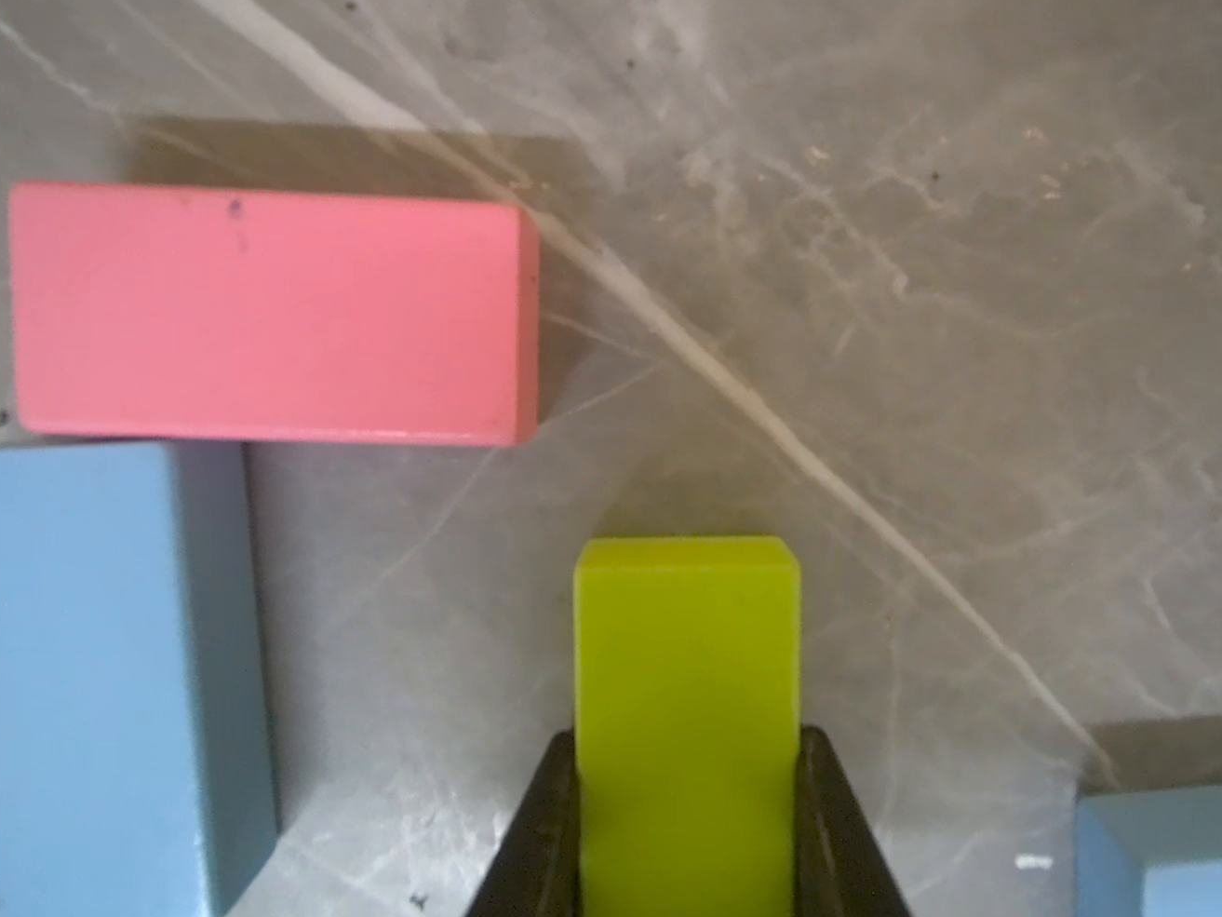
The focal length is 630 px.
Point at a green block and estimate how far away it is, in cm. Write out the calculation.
Position in the image: (684, 604)
Edges: (577, 750), (798, 750)
Size in pixels = 798 - 577 = 221 px
Physical size ≈ 2.8 cm
Depth = focal length × physical size / size in pixels = 630 × 2.8 / 221 = 8.0 cm
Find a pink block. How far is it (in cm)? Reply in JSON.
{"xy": [212, 314], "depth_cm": 7.6}
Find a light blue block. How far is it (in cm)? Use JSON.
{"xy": [94, 542], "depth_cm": 7.9}
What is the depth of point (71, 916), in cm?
8.2
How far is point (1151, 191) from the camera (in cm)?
9.9
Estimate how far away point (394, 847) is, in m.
0.097
